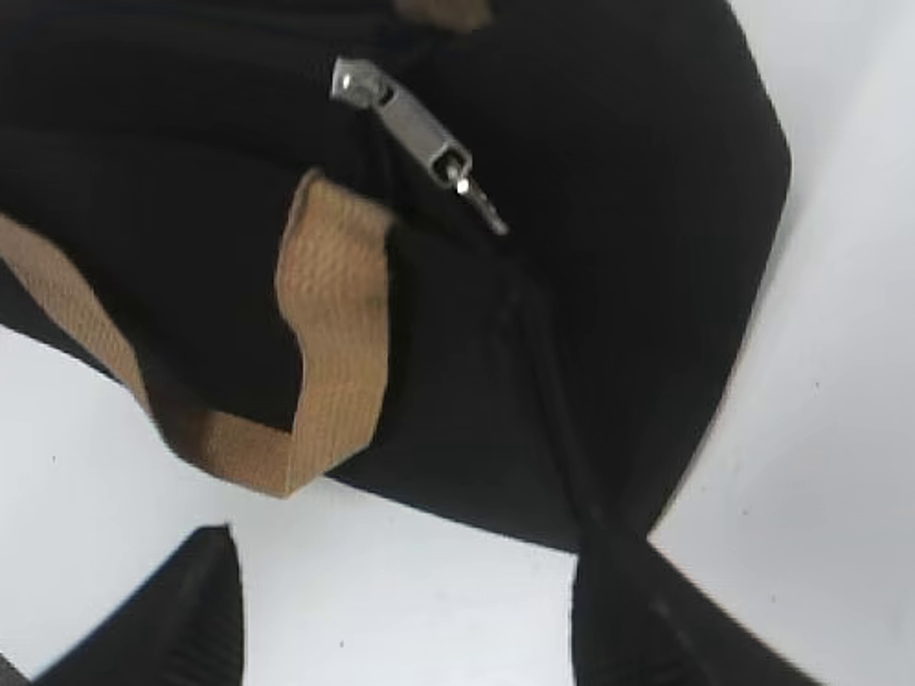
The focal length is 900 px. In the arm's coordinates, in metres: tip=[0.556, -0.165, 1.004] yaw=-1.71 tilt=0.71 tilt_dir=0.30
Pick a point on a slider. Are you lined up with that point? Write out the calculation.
Slider: pixel (392, 114)
Going straight down, the gripper lands at: (613, 596)
Error right in the image: about -0.018 m
Error up in the image: about 0.098 m
Image right, in the arm's axes = (cos(yaw), sin(yaw)) = (cos(-1.71), sin(-1.71)) = (-0.139, -0.990)
Image up, in the arm's axes = (-sin(yaw), cos(yaw)) = (0.990, -0.139)
Move = error right * image right + error up * image up = -0.018 * (-0.139, -0.990) + 0.098 * (0.990, -0.139) = (0.100, 0.004) m
New position = tip + move = (0.556, -0.165) + (0.100, 0.004) = (0.656, -0.161) m
Distance to move = sqrt(0.100^2 + 0.004^2) = 0.100 m
Lined up (within 0.02 m)? 0.100 >= 0.02, so no
